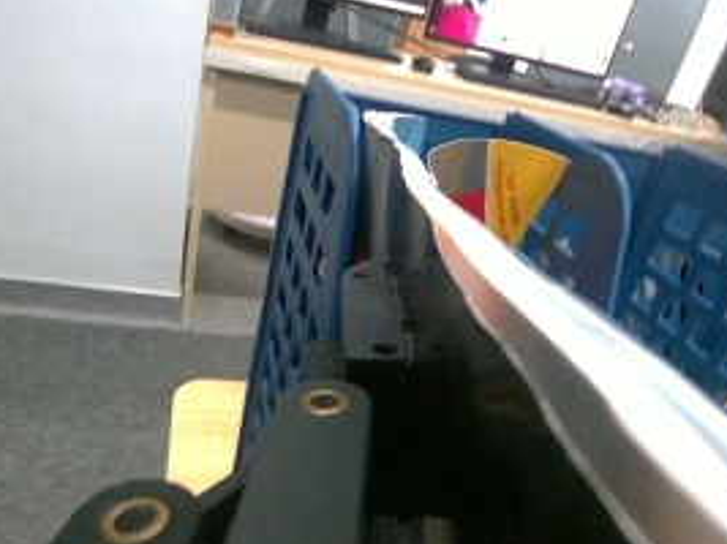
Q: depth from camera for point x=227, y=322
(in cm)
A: 173.9 cm
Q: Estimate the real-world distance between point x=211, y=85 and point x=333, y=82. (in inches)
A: 51.7 in
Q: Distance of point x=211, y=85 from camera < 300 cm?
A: Yes
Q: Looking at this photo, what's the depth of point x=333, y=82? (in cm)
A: 18.2 cm
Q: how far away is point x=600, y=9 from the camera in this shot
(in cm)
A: 190.3 cm
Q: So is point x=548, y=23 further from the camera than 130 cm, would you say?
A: Yes
